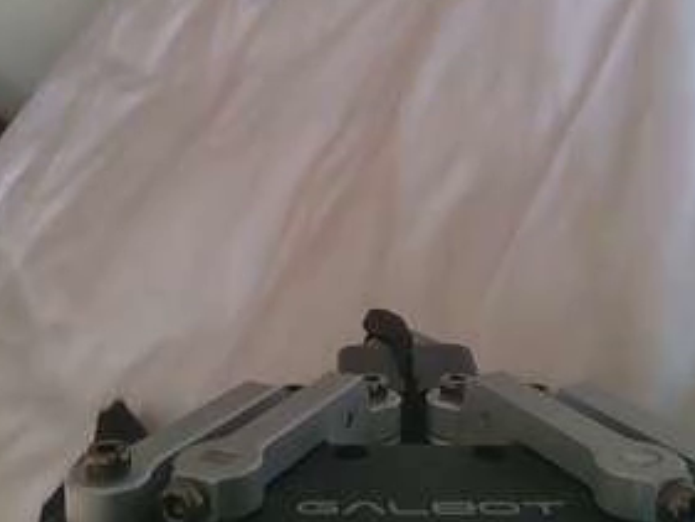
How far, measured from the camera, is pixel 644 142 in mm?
417

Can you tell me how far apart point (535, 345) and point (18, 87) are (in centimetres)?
339.8

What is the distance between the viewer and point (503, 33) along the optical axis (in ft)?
1.769

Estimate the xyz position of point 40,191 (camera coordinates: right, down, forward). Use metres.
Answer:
(-0.387, -0.088, 1.222)

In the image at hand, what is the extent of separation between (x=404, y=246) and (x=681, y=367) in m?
0.198

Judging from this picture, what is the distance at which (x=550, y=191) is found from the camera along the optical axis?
1.480ft

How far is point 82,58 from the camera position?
4.982 feet

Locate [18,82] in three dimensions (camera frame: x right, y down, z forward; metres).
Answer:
(-1.203, -0.652, 3.487)

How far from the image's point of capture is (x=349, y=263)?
1.841 feet

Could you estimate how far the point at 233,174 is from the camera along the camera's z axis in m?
0.746

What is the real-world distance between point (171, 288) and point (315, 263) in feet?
0.626

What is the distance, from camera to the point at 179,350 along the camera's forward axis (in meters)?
0.686

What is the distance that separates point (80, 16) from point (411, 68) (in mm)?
3173

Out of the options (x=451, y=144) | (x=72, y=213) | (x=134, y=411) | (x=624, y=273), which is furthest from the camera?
(x=72, y=213)

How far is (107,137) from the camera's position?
1.133 m

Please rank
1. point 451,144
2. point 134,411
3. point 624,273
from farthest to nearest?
point 134,411, point 451,144, point 624,273

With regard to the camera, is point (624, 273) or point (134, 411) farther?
point (134, 411)

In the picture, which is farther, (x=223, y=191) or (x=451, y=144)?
(x=223, y=191)

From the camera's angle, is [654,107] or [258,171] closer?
[654,107]

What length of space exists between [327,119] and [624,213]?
0.301 meters

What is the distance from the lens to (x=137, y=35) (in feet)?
4.287

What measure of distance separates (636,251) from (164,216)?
501 millimetres

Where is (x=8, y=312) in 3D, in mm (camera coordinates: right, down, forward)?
(-357, 53, 1035)
